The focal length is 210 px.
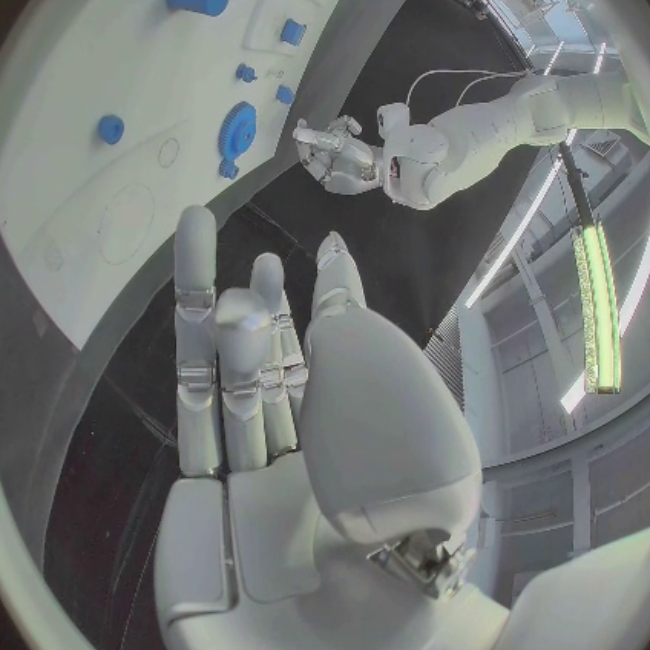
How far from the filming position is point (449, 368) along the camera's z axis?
56.41 inches

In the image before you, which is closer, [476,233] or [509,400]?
[476,233]

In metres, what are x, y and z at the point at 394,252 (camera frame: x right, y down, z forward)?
(0.379, -0.319, 1.062)

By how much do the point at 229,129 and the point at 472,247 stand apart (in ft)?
4.305

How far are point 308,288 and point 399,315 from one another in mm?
625

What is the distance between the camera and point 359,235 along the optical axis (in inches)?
40.25

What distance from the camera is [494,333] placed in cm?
229.5

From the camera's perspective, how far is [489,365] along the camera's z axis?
194.4cm

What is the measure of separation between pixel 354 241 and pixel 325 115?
23.51 inches

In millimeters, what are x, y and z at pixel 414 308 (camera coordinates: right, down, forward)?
(566, -82, 1229)

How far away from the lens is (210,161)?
19.6cm

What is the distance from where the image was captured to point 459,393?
139.3 cm

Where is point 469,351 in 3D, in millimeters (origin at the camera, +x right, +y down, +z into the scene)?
(1436, 216, 1742)

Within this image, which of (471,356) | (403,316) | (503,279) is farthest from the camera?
(503,279)

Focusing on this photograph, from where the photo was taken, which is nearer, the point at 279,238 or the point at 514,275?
the point at 279,238

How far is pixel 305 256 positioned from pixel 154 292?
2.533 ft

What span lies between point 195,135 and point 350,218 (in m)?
0.918

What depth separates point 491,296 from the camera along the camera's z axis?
8.002 ft

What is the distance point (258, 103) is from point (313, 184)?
76.2 cm

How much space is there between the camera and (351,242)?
1037 millimetres

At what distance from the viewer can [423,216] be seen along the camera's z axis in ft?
3.138

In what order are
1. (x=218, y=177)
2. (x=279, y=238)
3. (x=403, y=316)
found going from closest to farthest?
(x=218, y=177) → (x=279, y=238) → (x=403, y=316)

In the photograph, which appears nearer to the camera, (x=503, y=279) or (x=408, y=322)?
(x=408, y=322)
